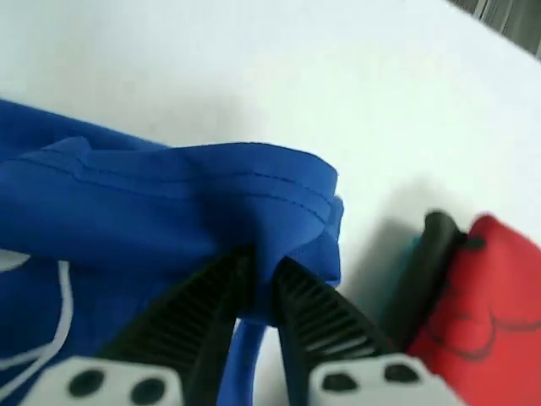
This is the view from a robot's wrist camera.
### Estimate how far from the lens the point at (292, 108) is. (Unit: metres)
The camera is 0.189 m from the point at (292, 108).

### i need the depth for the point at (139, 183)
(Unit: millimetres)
143 mm, roughly.

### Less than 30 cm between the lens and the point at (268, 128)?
Yes

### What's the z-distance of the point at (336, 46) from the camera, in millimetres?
The depth is 199 mm.

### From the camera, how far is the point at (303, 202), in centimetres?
I'd say 13.5 cm.

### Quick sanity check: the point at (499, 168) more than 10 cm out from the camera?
Yes

